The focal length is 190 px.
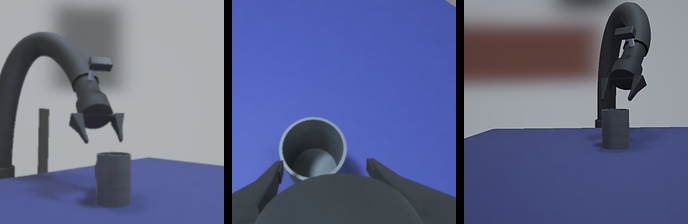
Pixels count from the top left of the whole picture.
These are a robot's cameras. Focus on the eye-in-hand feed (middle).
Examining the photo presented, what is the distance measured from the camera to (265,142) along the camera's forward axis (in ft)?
0.903

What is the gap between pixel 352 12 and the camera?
464mm

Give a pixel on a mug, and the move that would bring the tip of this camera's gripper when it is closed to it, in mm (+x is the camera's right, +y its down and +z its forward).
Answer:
(312,149), offset (-30, 10, 118)

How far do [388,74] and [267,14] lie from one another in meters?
0.313

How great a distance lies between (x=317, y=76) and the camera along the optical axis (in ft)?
1.153

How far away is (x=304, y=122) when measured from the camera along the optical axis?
202 mm

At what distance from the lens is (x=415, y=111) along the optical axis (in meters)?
0.333

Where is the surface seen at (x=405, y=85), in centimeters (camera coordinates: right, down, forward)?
(10.6, -4.7, 36.0)

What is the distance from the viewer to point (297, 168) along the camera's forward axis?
258 millimetres

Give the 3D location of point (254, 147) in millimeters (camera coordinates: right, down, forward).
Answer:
(-132, 52, 269)

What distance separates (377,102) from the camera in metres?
0.335

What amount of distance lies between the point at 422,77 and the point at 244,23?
39.1cm

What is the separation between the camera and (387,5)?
487mm
